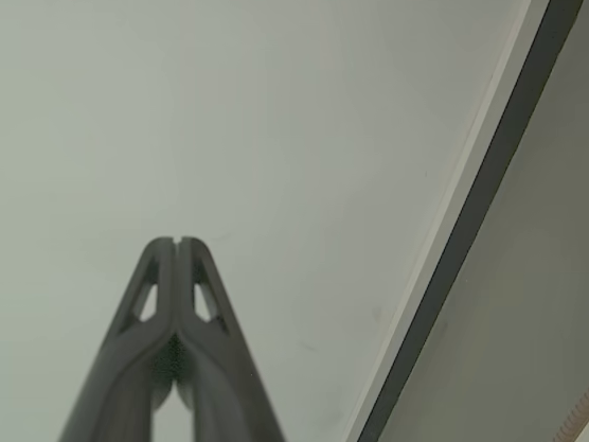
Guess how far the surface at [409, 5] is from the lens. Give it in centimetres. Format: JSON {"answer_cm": 61.6}
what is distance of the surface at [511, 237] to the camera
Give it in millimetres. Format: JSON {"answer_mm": 759}
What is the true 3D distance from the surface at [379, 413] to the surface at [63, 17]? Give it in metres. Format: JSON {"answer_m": 0.833}
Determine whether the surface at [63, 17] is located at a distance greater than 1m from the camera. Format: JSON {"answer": false}
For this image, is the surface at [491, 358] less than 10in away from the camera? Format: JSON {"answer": false}
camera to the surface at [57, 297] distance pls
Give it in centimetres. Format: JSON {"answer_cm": 69.9}
